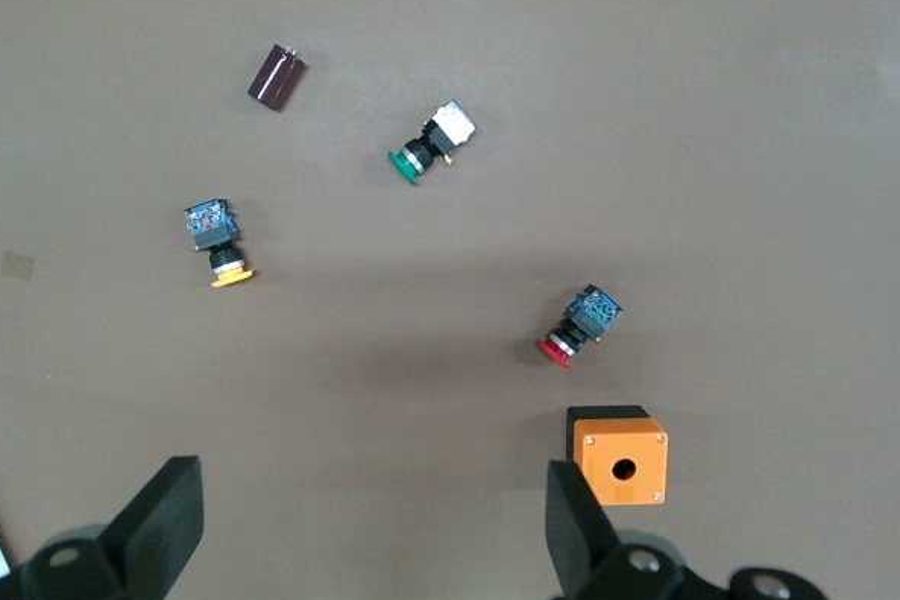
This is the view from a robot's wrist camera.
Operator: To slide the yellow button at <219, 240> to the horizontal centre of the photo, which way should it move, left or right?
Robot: Right.
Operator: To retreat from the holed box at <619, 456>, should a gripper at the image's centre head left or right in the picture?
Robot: Left.
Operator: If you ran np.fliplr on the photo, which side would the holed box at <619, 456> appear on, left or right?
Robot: Left.
